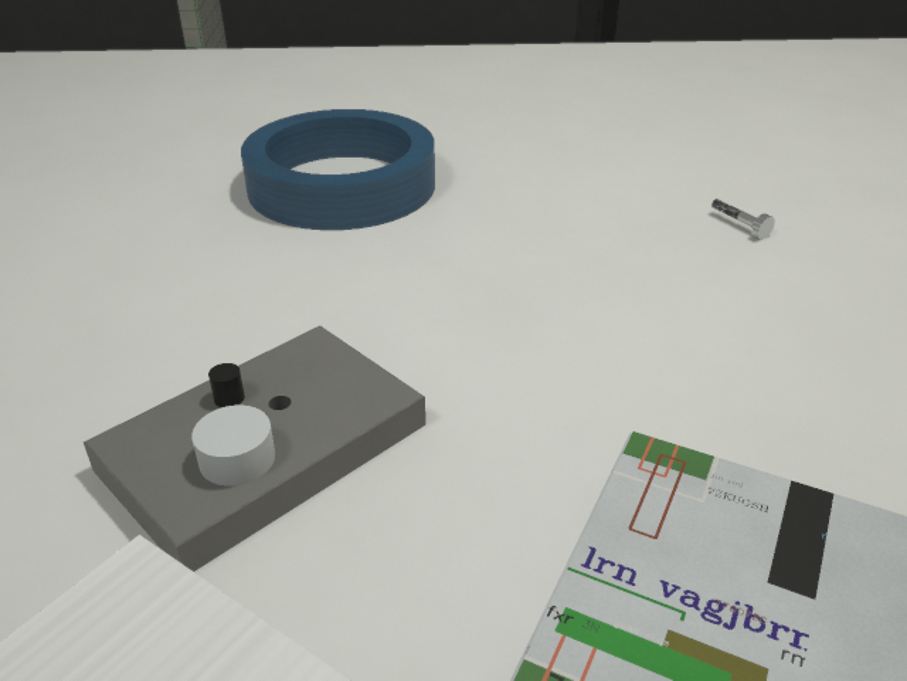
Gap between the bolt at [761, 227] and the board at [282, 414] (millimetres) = 202
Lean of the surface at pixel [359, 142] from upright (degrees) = 0
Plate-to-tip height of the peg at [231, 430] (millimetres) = 12
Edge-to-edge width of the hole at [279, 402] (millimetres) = 8
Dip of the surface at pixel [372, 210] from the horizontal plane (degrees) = 90
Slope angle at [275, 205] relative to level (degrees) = 90
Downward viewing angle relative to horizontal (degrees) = 36
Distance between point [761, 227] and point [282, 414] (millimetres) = 248
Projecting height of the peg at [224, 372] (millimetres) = 11
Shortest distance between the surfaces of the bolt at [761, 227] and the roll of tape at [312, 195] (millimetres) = 142
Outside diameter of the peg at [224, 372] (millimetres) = 10
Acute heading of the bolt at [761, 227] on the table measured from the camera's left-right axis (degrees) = 56
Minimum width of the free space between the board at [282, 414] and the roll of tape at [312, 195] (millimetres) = 100
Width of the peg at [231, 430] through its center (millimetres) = 23
